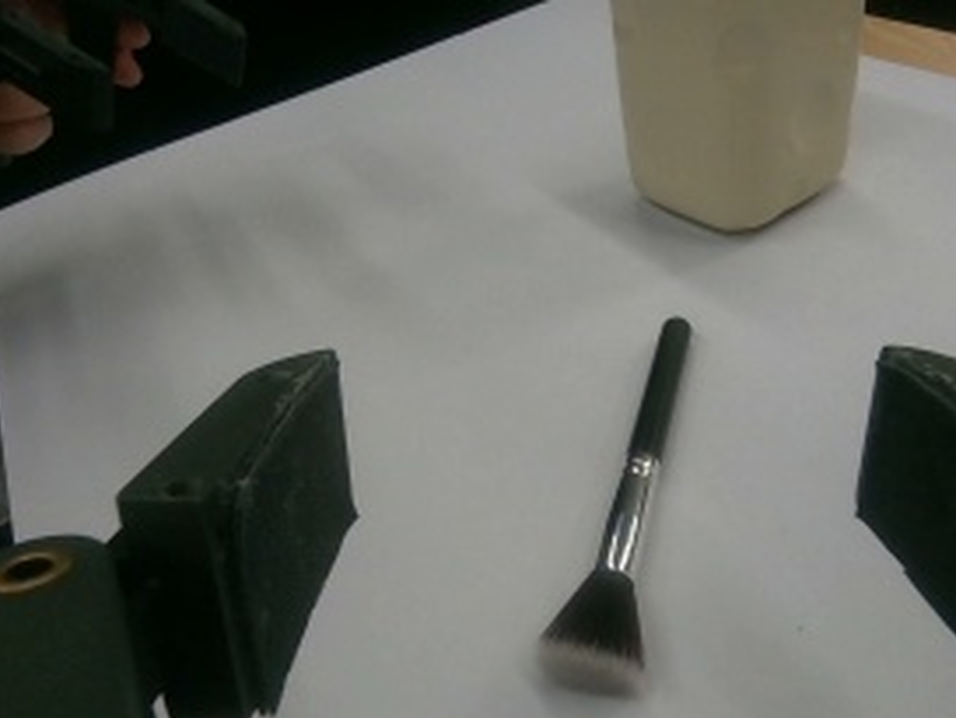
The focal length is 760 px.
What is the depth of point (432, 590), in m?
0.228
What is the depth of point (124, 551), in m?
0.071
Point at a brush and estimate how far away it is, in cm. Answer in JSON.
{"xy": [625, 509], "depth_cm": 22.8}
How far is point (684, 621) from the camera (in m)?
0.205
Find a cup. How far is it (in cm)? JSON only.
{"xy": [733, 103], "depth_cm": 29.2}
